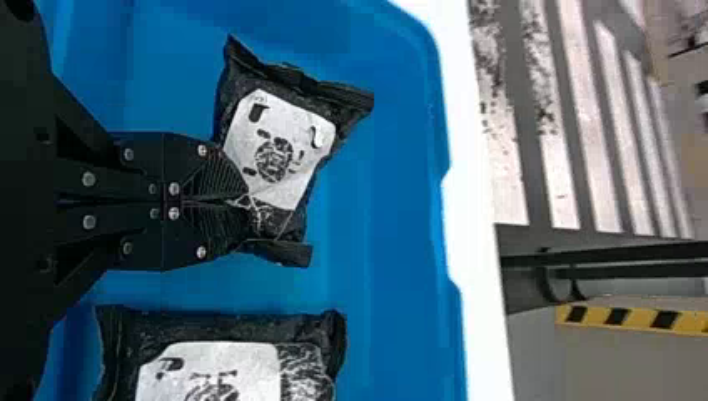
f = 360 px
Operator: what depth is the spot at pixel (264, 333) at
Robot: Roughly 0.21 m from the viewpoint.
Operator: From the camera, how far is the spot at pixel (553, 39)?
Robot: Looks like 2.87 m.
Operator: What's the as-the-crow-flies distance from the spot at pixel (658, 234) to the spot at pixel (553, 39)?
Robot: It comes to 2.44 m.
Operator: Range to the spot at pixel (515, 368)?
Robot: The spot at pixel (515, 368) sits about 1.70 m away.
Operator: What's the range from the camera to the spot at pixel (658, 234)?
Robot: The camera is 3.74 m from the spot at pixel (658, 234).
Operator: Which of the spot at pixel (409, 263) and the spot at pixel (147, 106) is at the greater distance from the camera?
Robot: Farther: the spot at pixel (409, 263)
Operator: Looking at this photo, what's the depth of the spot at pixel (511, 124)?
Robot: About 2.15 m.
Operator: how far is it the spot at pixel (511, 124) to the spot at pixel (264, 333)
Robot: Close to 2.23 m.
